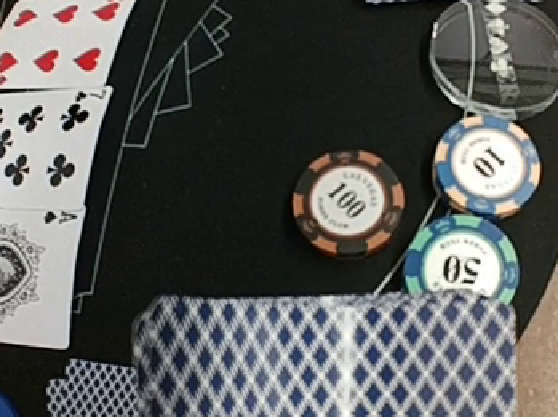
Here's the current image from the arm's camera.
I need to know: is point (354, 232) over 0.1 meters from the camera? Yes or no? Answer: Yes
